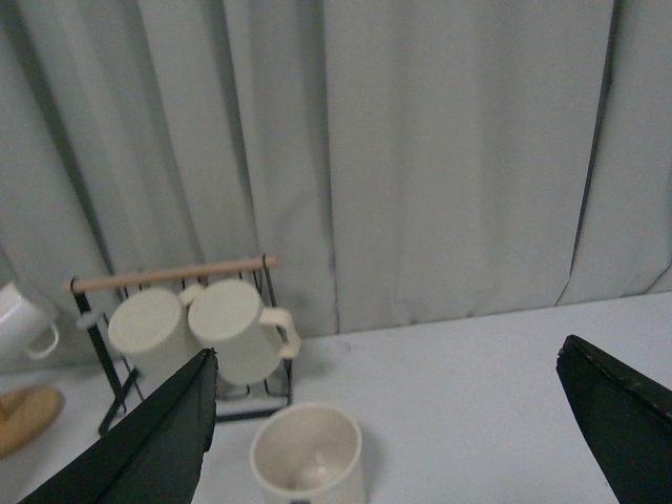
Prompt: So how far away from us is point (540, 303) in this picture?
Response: 61.7 centimetres

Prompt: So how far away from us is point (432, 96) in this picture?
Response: 45.5 centimetres

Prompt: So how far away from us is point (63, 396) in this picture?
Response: 55.8 centimetres

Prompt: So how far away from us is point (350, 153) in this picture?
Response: 47.2 centimetres

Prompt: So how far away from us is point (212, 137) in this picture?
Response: 45.5 centimetres

